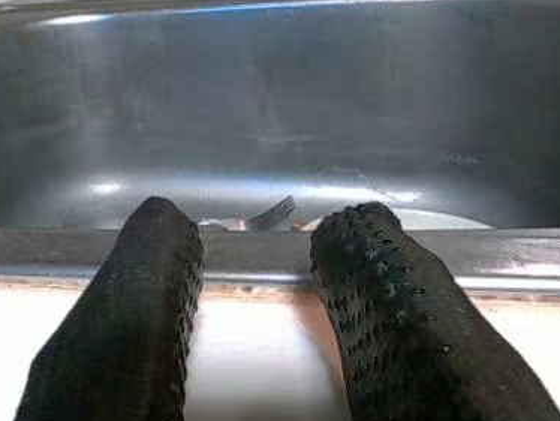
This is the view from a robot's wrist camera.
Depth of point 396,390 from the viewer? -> The camera sees point 396,390 at a depth of 0.073 m.
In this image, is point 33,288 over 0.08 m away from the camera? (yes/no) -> yes
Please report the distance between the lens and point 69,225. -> The z-distance from the camera to point 69,225 is 0.504 m.
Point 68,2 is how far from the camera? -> Seen from the camera, point 68,2 lies at a depth of 0.501 m.
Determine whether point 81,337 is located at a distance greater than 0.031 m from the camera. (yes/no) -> yes
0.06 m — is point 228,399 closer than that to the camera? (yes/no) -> no
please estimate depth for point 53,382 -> Along the camera's viewing axis, point 53,382 is 0.063 m out.
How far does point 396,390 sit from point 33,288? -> Point 33,288 and point 396,390 are 0.082 m apart.
